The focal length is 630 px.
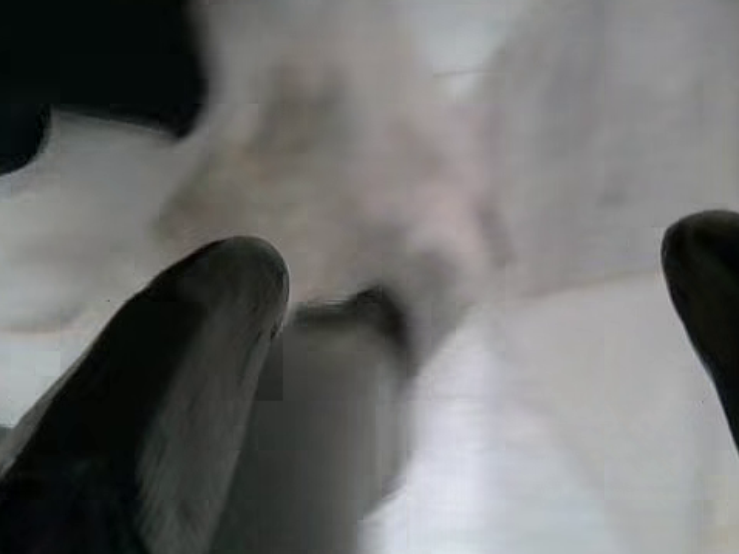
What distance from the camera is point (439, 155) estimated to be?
2.020 feet

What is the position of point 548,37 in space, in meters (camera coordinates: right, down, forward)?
(0.177, -0.237, 0.605)

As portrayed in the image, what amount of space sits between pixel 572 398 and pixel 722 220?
55.6 centimetres

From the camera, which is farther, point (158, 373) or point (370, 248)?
point (370, 248)

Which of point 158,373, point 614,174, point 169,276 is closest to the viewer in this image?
point 158,373

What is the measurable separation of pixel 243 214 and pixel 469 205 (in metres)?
0.227

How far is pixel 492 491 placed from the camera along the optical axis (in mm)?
619

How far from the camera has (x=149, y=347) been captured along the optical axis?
0.220 feet

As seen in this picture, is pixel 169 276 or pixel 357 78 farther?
pixel 357 78

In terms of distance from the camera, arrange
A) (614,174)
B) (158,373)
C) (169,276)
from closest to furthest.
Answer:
(158,373) < (169,276) < (614,174)

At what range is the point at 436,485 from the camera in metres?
0.623

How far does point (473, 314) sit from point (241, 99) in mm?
318

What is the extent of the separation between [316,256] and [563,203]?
251 mm

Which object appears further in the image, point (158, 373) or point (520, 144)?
point (520, 144)

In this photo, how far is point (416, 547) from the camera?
2.057ft

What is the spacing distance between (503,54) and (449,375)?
0.322 meters

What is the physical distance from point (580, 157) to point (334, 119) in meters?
0.247

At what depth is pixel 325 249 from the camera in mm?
627

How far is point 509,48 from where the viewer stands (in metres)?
0.608

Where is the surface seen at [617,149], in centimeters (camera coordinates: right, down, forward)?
(24.6, -12.7, 60.2)

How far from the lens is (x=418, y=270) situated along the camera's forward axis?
620 millimetres

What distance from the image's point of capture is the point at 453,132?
0.614 metres

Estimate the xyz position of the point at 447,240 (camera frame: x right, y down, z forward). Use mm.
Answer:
(78, -36, 617)
